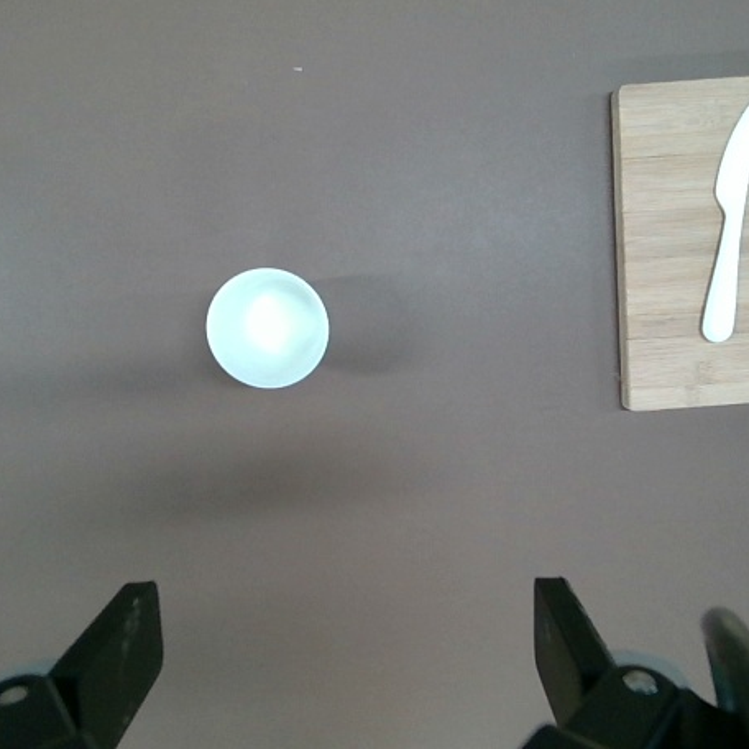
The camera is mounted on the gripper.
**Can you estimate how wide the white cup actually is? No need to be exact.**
about 3 inches

